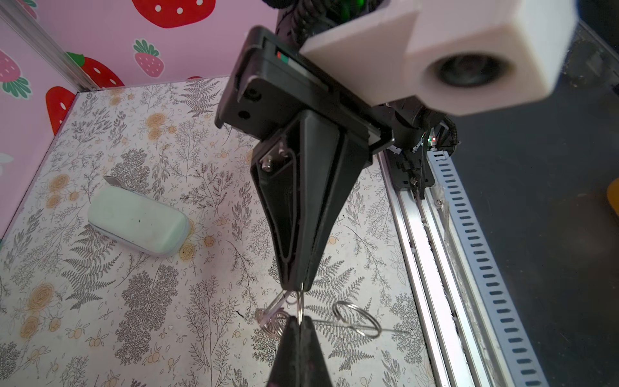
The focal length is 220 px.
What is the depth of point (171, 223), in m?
0.345
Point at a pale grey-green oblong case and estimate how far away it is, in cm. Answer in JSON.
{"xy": [127, 216], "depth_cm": 34.9}
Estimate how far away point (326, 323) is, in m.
0.312
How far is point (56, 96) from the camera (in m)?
0.538
